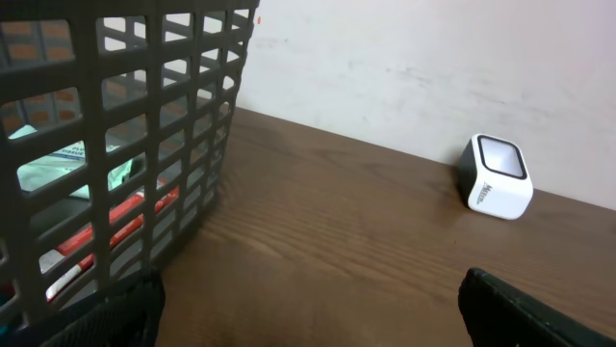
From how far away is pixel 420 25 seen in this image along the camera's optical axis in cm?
51.4

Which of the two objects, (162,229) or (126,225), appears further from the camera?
(162,229)

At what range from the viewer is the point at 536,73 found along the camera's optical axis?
52.0 centimetres

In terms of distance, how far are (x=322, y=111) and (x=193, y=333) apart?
0.458 meters

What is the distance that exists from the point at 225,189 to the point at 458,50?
440 mm

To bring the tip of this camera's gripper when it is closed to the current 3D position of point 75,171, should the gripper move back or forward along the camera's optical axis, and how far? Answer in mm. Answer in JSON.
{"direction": "forward", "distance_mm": 33}

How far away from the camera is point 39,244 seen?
124mm

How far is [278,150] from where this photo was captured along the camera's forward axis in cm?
51.5

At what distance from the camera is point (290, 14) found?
1.766 feet

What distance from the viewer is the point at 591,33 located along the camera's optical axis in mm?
483

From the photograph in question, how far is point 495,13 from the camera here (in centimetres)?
49.0

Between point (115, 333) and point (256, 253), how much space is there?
0.248 meters

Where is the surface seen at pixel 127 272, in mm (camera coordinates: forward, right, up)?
(206, -122, -65)

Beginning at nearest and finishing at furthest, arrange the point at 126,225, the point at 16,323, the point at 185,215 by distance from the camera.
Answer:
1. the point at 16,323
2. the point at 126,225
3. the point at 185,215

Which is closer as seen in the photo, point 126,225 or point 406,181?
point 126,225

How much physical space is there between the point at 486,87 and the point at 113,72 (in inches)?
22.80

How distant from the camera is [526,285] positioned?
0.367 m

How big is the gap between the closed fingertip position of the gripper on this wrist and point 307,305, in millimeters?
207

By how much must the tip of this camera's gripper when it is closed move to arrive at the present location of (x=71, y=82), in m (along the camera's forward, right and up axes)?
(0.014, -0.084, 0.066)

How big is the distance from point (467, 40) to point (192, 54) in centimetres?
49.7

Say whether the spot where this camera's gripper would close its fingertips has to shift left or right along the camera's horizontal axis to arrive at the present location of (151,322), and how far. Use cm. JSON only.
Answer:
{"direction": "left", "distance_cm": 4.6}

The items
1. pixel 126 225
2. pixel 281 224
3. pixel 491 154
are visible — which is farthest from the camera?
pixel 491 154

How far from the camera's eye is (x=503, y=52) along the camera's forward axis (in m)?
0.513

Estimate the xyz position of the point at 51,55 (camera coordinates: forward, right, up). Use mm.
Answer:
(327, -274, 125)

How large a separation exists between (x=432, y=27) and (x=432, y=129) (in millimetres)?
179

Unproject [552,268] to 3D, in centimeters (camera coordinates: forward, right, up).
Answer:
(40.7, 31.9, -12.5)
